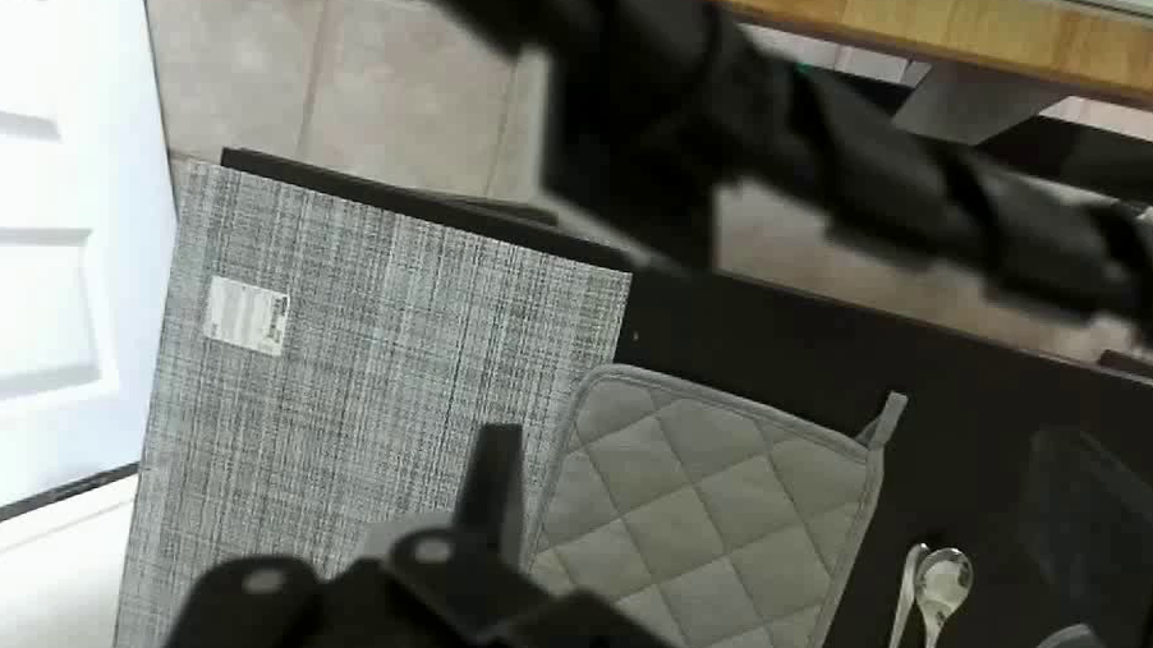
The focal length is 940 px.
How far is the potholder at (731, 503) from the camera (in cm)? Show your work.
Actual size ≈ 20.7 cm
Edges: (558, 441), (857, 549)
Size in the image = √((857 − 558)² + (549 − 441)²) = 318 px
Depth = focal length × actual size ÷ size in the image = 940 × 20.7 ÷ 318 = 61.2 cm
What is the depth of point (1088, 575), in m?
0.14
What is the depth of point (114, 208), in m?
1.57
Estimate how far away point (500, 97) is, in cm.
155.7
